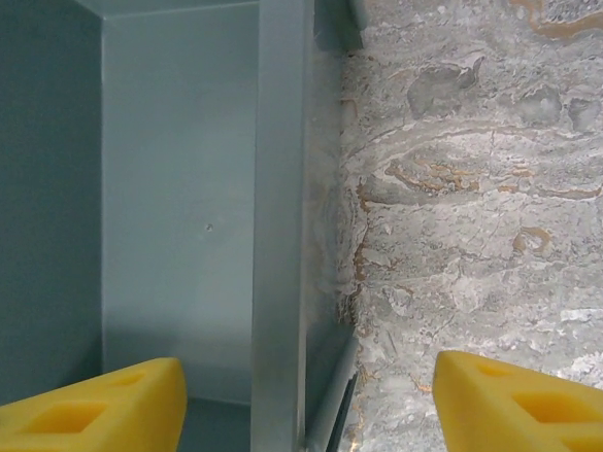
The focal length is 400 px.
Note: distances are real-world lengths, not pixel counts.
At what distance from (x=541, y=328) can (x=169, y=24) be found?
9.02 inches

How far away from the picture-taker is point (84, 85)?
204 millimetres

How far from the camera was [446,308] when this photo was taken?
18.3 cm

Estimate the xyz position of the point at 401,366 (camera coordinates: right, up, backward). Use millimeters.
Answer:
(47, -66, -189)

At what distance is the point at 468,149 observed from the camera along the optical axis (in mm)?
177

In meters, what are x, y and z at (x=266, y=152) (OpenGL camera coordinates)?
(-0.007, 0.015, -0.082)

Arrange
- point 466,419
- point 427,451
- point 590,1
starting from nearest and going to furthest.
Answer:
1. point 466,419
2. point 590,1
3. point 427,451

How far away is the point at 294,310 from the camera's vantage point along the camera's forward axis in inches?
3.23

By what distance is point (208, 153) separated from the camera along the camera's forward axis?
0.202 meters

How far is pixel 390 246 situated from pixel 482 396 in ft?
0.392

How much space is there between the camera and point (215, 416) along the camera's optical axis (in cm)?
19.7

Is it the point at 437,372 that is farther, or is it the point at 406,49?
the point at 406,49

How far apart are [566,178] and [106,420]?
0.185 meters

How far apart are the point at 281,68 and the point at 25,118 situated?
0.509 ft

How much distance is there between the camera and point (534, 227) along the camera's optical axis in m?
0.172

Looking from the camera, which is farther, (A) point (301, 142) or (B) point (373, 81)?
(B) point (373, 81)

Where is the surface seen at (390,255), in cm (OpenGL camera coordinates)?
(4.1, -1.4, -18.7)

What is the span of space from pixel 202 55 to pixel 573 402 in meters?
0.200

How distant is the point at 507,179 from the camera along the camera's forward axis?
6.84 inches

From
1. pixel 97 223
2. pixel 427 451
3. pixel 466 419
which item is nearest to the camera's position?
pixel 466 419

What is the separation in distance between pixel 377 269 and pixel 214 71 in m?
0.125

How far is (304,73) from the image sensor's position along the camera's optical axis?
0.079 m

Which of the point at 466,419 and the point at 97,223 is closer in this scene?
the point at 466,419
